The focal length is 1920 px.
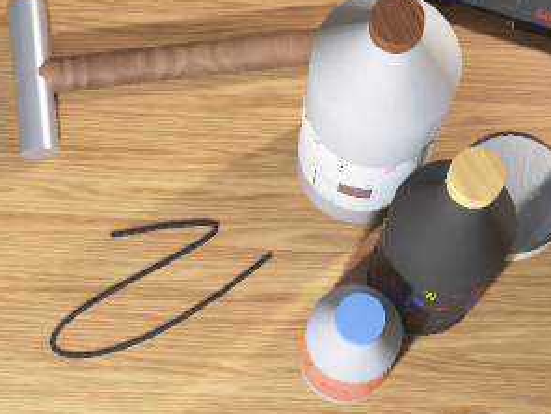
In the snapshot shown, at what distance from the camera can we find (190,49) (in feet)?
4.38

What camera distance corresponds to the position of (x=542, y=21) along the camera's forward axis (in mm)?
1350

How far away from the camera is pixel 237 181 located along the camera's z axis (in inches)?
52.72

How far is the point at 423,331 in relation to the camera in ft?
4.27
